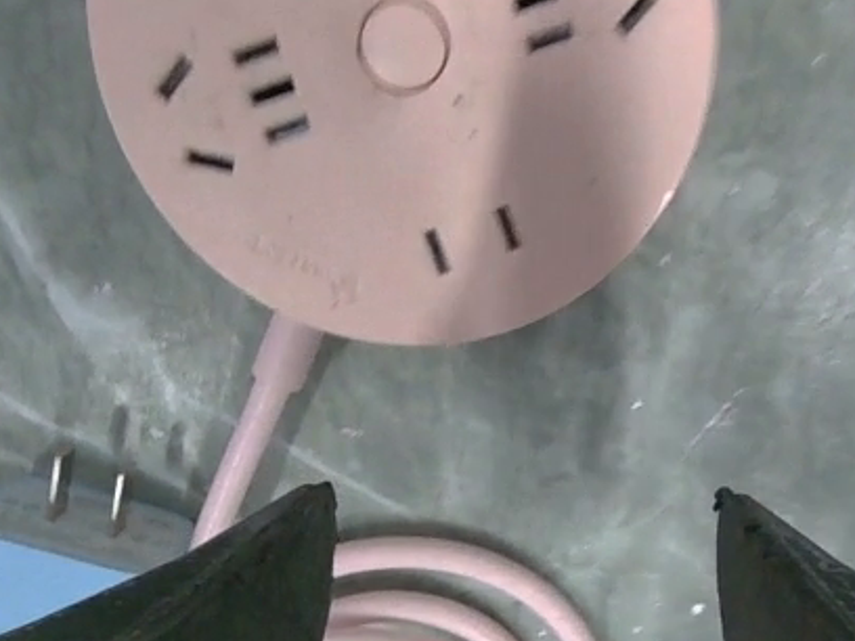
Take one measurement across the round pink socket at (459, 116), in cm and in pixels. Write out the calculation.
Physical size ≈ 9.7 cm
Edge pixels: (112, 116), (703, 116)
Size in the image = 703 - 112 = 591 px
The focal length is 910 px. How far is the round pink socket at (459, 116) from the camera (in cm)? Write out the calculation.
Depth = focal length · physical size / size in the image = 910 · 9.7 / 591 = 14.9 cm
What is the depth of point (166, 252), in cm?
18.4
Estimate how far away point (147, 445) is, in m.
0.198
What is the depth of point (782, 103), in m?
0.175
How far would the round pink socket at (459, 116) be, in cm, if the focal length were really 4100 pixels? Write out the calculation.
Depth = focal length · physical size / size in the image = 4100 · 9.7 / 591 = 67.3 cm
